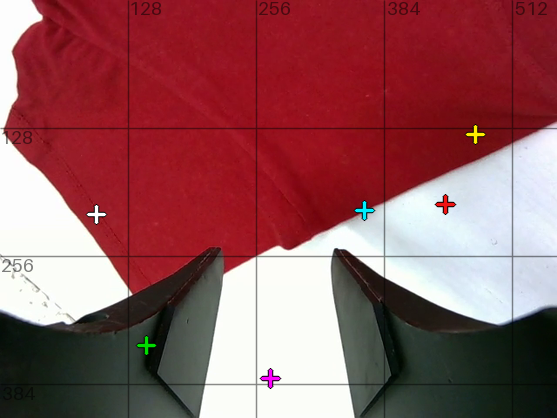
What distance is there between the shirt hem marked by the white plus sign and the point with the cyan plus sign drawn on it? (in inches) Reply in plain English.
About 8.0 in, straight-line.

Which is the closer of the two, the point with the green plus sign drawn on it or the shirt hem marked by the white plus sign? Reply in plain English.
The point with the green plus sign drawn on it is in front.

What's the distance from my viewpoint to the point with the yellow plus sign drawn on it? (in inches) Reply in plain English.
Its depth is about 6.5 in.

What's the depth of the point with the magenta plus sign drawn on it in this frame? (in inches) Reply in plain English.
I'd say 10.7 in.

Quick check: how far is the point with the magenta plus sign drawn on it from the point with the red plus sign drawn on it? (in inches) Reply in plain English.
7.4 in or so.

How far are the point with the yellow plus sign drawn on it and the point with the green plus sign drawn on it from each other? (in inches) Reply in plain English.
The distance is about 6.7 in.

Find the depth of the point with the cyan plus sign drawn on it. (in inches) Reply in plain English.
I'd estimate 7.8 in.

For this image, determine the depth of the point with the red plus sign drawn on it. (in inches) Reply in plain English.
That's 7.3 in.

